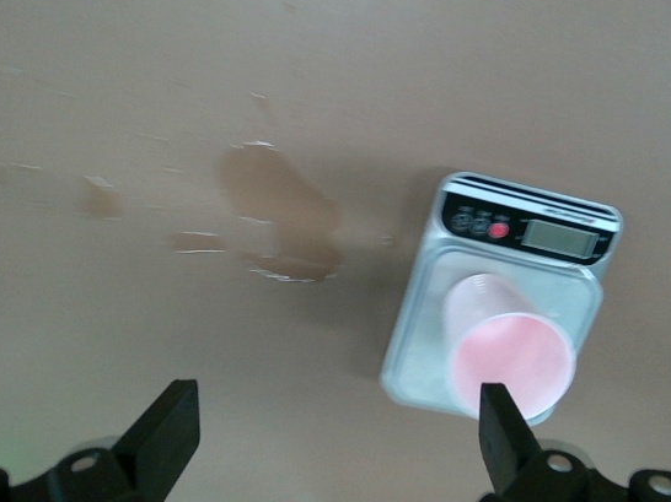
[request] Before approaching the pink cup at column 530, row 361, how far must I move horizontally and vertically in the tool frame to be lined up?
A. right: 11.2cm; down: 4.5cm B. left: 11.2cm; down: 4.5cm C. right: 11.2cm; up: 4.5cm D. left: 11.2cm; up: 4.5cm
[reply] A
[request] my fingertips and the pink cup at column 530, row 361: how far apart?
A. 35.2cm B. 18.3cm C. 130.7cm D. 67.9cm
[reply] B
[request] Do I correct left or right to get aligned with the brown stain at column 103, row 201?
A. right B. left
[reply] B
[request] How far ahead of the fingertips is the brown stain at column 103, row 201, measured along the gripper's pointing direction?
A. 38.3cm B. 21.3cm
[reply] B
